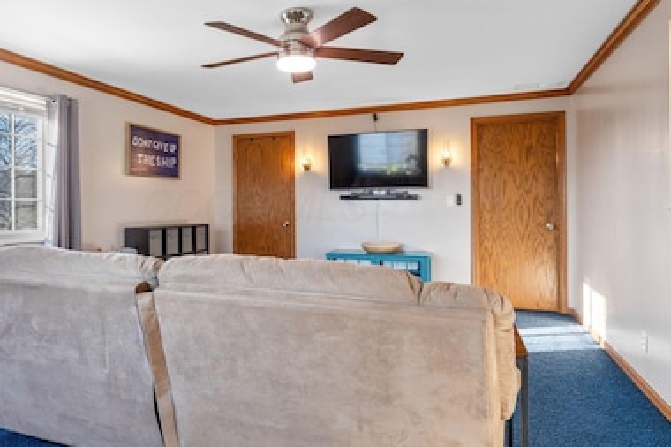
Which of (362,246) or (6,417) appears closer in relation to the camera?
(6,417)

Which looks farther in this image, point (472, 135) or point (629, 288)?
point (472, 135)

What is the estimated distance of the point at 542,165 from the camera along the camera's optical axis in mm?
5382

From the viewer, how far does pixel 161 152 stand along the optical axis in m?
5.04

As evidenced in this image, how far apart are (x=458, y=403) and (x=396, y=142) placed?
4.34 metres

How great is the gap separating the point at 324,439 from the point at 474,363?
1.88 feet

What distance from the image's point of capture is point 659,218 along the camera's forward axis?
2945 millimetres

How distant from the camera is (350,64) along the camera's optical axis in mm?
3994

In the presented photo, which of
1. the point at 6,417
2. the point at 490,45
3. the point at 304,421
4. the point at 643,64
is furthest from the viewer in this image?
the point at 490,45

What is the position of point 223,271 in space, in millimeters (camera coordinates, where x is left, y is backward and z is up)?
(406, -1674, -169)

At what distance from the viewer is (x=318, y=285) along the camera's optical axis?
63.1 inches

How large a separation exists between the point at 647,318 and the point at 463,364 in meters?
2.17

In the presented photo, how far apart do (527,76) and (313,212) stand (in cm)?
267

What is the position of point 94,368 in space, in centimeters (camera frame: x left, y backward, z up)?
(97, -182, -58)

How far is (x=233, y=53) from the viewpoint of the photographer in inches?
140

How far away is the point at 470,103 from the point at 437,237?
150 centimetres

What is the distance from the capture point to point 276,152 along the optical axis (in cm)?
607

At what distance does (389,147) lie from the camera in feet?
18.5

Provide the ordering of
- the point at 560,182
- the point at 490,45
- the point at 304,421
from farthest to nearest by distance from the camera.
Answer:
the point at 560,182 → the point at 490,45 → the point at 304,421

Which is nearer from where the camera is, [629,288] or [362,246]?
[629,288]

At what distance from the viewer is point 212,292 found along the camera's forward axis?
1.66 metres

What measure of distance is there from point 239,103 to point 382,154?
1.73 m

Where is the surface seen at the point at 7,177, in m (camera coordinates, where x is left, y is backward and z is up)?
(2.53, -3.33, 0.35)
